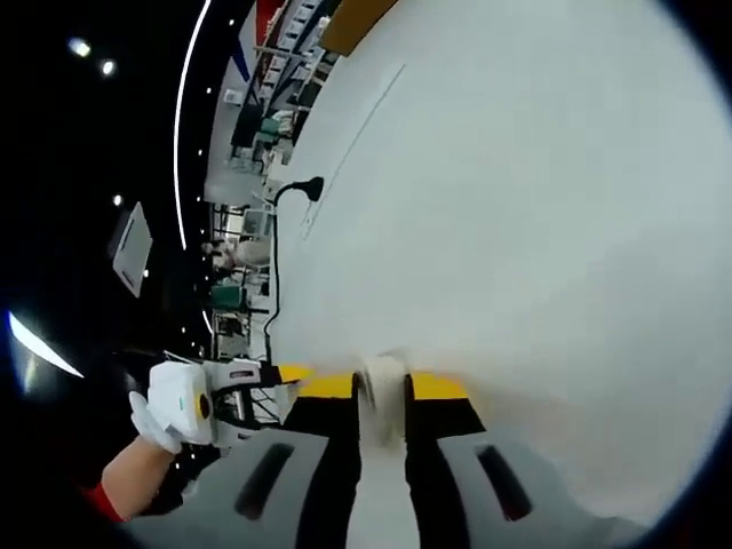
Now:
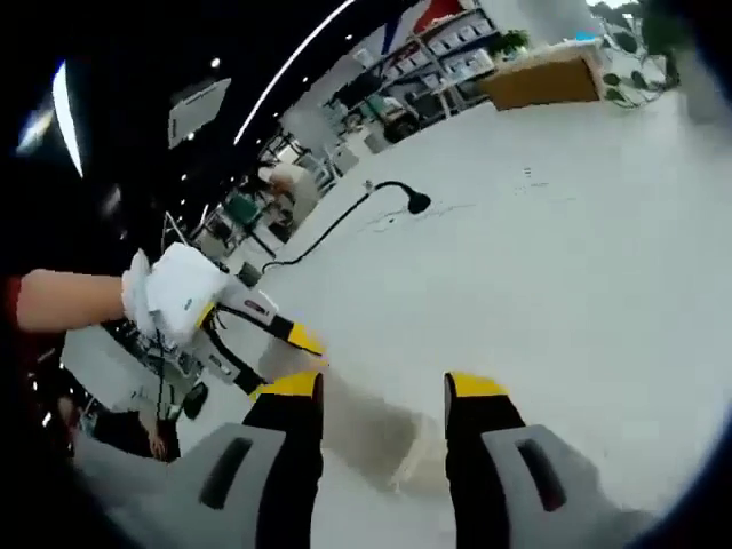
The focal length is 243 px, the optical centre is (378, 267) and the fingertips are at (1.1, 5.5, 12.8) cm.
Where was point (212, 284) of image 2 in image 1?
[187, 378]
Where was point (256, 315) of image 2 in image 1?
[247, 379]
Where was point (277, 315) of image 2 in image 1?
[266, 367]
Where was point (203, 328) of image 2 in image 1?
[215, 418]
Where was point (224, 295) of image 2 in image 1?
[211, 380]
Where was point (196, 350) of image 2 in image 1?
[222, 441]
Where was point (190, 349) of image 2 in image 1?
[216, 442]
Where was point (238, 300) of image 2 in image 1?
[224, 377]
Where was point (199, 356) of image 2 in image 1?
[229, 443]
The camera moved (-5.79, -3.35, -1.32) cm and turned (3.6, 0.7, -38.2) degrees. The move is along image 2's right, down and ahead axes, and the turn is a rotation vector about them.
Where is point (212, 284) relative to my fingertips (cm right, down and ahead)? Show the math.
Match in image 1: (187, 378)
Lens distortion: too large to triangulate
Estimated depth ≈ 15.6 cm
Right of the camera ≈ -12.9 cm
Down from the camera ≈ 1.3 cm
Offset = (right, down, depth) - fingertips = (-12.9, 1.3, 15.6) - (1.1, 5.5, 12.8) = (-14.0, -4.2, 2.8) cm
Between the fingers? no
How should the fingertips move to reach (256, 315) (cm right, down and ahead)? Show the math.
Match in image 1: (247, 379)
Lens distortion: too large to triangulate
Estimated depth ≈ 21.6 cm
Right of the camera ≈ -12.1 cm
Down from the camera ≈ 4.8 cm
Offset = (right, down, depth) - fingertips = (-12.1, 4.8, 21.6) - (1.1, 5.5, 12.8) = (-13.2, -0.7, 8.8) cm
Between the fingers? no
